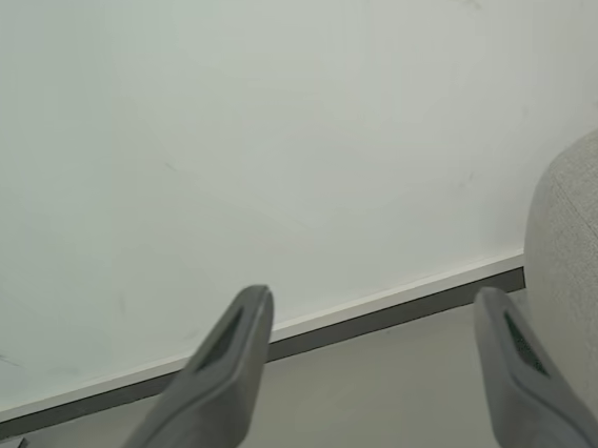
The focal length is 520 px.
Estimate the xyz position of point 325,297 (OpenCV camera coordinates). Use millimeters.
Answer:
(42, 117, 824)

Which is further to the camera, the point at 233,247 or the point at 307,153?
the point at 233,247

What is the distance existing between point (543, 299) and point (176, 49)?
510 mm

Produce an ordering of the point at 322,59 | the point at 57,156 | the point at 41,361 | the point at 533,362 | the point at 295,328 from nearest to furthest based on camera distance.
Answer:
the point at 533,362, the point at 322,59, the point at 57,156, the point at 295,328, the point at 41,361

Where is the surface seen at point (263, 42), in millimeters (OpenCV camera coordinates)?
(-40, -215, 645)

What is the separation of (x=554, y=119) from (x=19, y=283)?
83.3 centimetres

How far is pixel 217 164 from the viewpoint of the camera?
0.730m

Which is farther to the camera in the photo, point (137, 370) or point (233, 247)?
point (137, 370)

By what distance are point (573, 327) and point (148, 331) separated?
725 millimetres

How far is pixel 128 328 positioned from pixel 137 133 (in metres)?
0.348

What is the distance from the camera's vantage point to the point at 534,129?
0.652m

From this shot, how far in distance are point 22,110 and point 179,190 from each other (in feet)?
0.696

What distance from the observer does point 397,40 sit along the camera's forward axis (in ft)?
2.044

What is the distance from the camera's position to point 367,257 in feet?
2.556

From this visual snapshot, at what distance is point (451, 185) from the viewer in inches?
27.77

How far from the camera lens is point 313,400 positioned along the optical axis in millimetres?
777

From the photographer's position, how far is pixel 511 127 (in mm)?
656

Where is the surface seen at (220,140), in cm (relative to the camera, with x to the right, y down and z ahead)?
(-10.1, -10.9, 71.3)

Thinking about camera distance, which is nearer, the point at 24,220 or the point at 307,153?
the point at 307,153

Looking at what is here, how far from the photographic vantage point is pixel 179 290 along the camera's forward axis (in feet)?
2.776

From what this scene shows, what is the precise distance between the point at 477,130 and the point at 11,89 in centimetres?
59.3

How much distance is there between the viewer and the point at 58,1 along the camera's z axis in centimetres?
65.2

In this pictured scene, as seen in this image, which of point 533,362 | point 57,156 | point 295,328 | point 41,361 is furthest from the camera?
point 41,361
